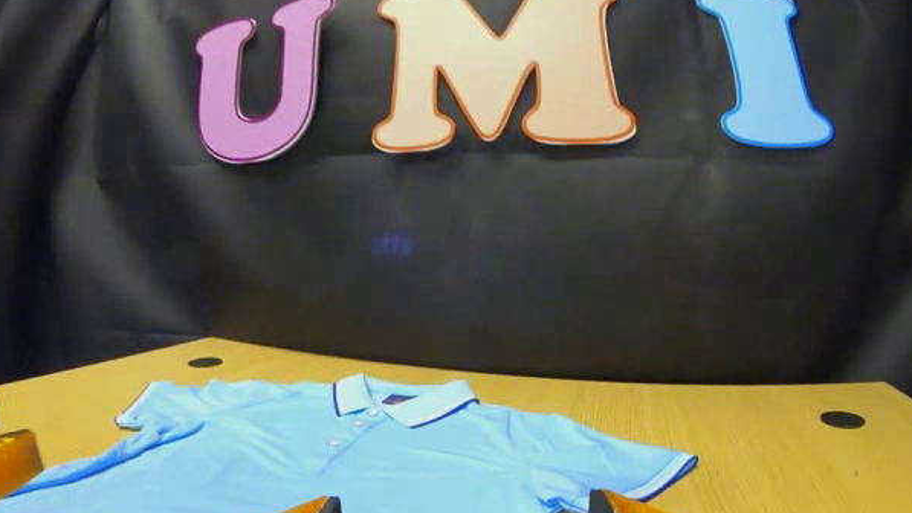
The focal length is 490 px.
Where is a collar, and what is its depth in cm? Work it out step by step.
Pixel: (431, 403)
Edges: (333, 397), (464, 405)
Size in the image = √((464 − 333)² + (405 − 397)²) = 131 px
Physical size ≈ 15.2 cm
Depth = focal length × physical size / size in the image = 490 × 15.2 / 131 = 56.9 cm
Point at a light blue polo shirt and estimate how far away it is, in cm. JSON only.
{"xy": [451, 472], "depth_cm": 37.8}
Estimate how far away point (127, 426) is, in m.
0.40
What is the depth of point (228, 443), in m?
0.40
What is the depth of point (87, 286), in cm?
78.9
